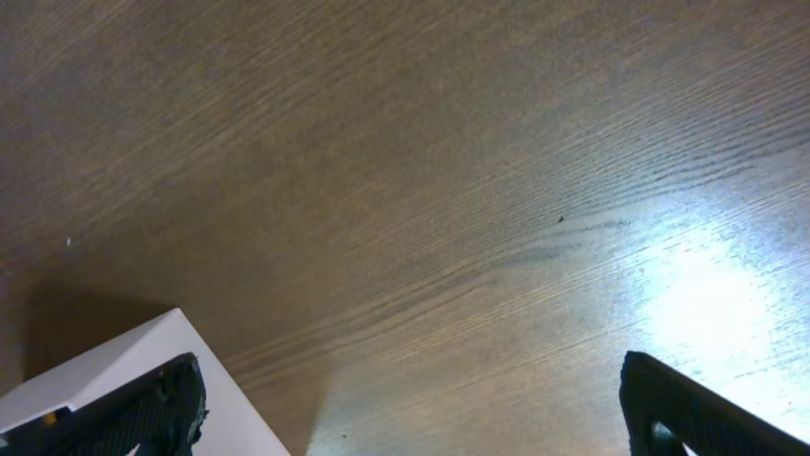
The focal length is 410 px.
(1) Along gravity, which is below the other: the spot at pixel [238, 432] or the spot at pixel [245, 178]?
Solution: The spot at pixel [245, 178]
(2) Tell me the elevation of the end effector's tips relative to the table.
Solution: Approximately 7.5 inches
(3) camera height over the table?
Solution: Approximately 10.5 inches
